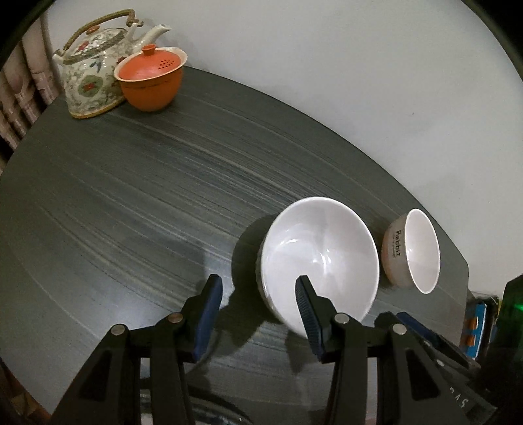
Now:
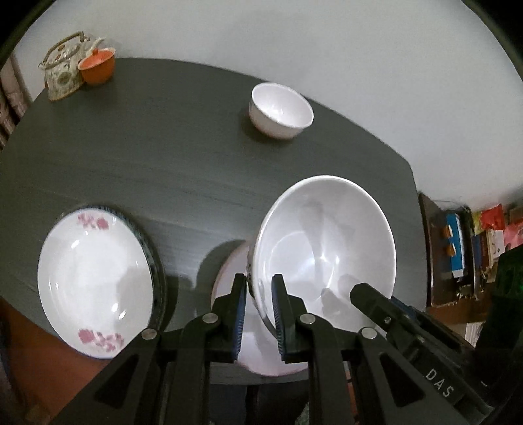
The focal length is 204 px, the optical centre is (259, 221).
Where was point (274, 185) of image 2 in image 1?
hidden
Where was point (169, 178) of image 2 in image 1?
[280, 377]
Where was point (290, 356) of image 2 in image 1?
on the gripper
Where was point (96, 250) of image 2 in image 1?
out of view
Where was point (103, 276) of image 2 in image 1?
out of view
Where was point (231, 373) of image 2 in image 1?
out of view
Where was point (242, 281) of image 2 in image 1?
on the gripper
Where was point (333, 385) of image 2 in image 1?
on the gripper
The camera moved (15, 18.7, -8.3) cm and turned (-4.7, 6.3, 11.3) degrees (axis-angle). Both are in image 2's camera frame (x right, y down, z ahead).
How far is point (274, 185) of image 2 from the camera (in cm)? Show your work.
Match in image 1: hidden, so can't triangulate
Depth ≈ 30.5 cm
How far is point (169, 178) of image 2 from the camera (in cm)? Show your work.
Match in image 1: (280, 377)
Lens distortion: too large to triangulate
Depth ≈ 24.9 cm
